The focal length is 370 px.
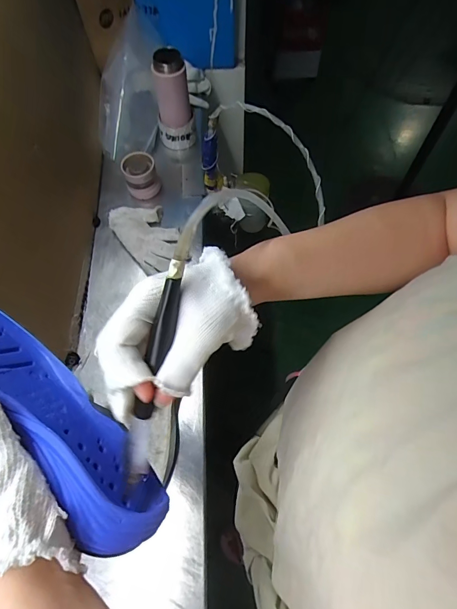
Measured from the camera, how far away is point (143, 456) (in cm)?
25.2

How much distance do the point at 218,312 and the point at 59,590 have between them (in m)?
0.181

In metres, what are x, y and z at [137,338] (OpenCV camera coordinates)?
(-0.059, 0.022, 0.239)

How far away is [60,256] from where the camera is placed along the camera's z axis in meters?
0.641

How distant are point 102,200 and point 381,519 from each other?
762 millimetres

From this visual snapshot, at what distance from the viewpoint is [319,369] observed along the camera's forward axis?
0.305m

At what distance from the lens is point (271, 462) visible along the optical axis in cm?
40.7

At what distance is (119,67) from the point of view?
773 millimetres

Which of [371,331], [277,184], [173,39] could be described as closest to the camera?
[371,331]

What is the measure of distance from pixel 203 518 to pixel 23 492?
38.6 centimetres

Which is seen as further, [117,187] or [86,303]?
[117,187]

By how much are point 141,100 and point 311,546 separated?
2.898ft

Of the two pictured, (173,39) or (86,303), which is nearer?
(86,303)

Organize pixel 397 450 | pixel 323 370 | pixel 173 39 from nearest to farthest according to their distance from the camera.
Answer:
pixel 397 450
pixel 323 370
pixel 173 39

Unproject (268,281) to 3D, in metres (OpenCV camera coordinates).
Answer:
(0.029, -0.017, 0.265)

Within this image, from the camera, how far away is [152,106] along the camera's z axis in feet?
2.693

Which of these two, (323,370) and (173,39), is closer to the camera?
(323,370)

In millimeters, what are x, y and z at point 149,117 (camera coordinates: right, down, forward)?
(-176, -417, 817)

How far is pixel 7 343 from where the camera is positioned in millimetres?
299

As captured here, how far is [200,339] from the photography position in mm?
236

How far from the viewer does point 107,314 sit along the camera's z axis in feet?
2.189

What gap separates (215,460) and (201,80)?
104.9cm

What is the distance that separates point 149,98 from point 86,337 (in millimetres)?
552
